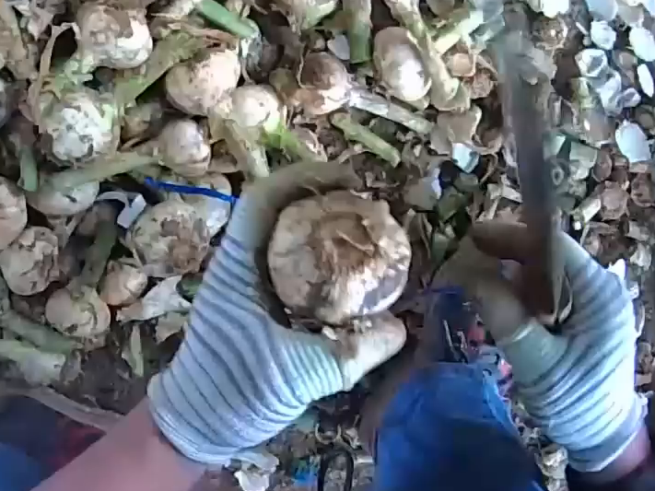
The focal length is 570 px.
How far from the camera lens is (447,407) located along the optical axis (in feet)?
1.266

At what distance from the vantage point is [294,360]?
8.89 inches

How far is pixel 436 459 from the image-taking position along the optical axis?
347 mm

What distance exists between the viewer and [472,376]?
1.357ft

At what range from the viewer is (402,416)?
41.0 cm

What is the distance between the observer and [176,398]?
241mm

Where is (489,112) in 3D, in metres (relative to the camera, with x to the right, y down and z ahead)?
(0.143, -0.115, 0.463)

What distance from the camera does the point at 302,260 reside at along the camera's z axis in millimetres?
231

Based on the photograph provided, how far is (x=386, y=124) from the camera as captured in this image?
1.558ft

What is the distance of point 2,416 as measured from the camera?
0.466 metres
